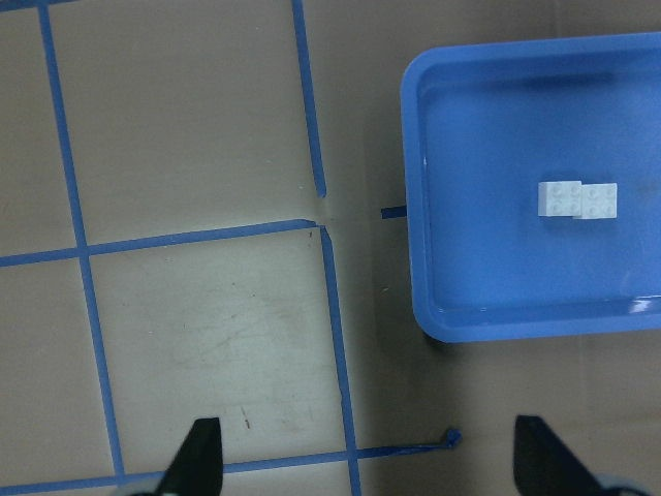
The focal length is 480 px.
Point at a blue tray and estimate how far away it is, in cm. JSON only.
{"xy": [501, 118], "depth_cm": 45.5}
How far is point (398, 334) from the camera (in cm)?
47.7
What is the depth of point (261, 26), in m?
0.45
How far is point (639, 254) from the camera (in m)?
0.46
